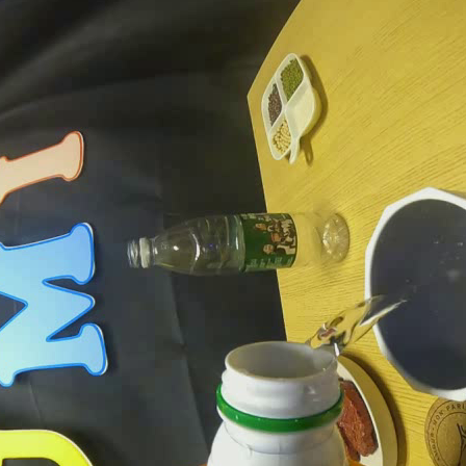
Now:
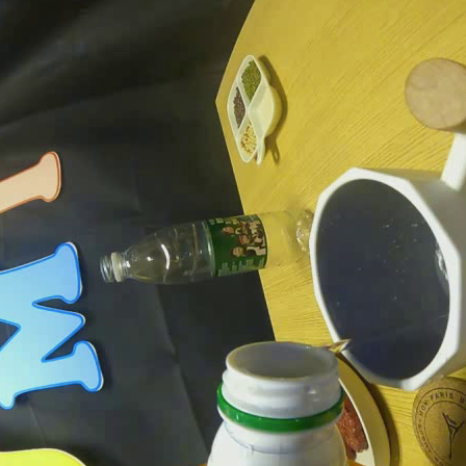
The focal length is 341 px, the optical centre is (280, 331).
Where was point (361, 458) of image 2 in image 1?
[366, 460]
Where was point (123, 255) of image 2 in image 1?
[151, 242]
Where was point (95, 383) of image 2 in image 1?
[98, 367]
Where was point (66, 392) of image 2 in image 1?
[67, 374]
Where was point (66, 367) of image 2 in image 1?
[70, 349]
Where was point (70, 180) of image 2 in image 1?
[91, 161]
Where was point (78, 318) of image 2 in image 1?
[88, 300]
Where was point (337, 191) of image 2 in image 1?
[405, 207]
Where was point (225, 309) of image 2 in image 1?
[238, 304]
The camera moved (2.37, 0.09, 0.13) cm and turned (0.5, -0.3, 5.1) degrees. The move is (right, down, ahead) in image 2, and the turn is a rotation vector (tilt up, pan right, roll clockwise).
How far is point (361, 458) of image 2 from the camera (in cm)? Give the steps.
Same point in image 1: (366, 460)
Lens distortion: too large to triangulate
Estimated depth ≈ 35.4 cm
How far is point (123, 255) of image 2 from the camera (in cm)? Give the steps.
Same point in image 1: (151, 242)
Lens distortion: too large to triangulate
Estimated depth ≈ 29.8 cm
